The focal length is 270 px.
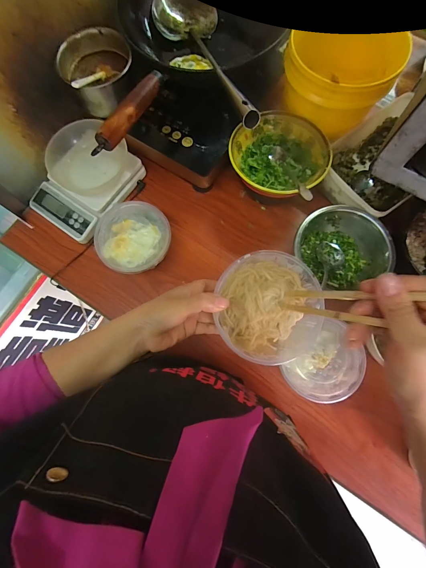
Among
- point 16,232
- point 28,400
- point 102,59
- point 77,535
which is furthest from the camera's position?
point 16,232

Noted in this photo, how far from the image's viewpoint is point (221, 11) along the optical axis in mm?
595

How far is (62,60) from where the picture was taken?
1.695 ft

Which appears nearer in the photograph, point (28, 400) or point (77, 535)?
point (77, 535)

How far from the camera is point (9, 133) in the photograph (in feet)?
1.702

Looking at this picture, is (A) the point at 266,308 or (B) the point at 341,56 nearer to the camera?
(A) the point at 266,308

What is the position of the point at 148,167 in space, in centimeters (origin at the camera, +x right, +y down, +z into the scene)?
(-14.6, -26.3, 61.5)

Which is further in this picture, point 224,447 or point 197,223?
point 197,223

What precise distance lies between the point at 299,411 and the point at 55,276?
55.6cm

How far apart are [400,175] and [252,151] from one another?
306mm

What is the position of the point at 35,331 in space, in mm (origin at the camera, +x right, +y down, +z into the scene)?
(-633, 168, 971)

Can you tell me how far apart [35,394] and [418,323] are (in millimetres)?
376

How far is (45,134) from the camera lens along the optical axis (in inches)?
22.36

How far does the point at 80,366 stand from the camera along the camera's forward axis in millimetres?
309

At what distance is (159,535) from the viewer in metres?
0.131

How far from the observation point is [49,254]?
0.586 metres

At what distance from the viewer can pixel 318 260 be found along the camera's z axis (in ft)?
1.819

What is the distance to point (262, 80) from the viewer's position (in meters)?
0.599

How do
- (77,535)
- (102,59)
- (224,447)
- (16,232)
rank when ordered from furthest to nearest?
(16,232) > (102,59) > (224,447) > (77,535)

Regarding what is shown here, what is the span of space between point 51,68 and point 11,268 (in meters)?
0.662

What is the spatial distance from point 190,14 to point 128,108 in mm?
375

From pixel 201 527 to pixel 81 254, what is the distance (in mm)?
564

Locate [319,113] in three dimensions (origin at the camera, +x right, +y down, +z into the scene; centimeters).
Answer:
(20.3, -32.6, 52.1)
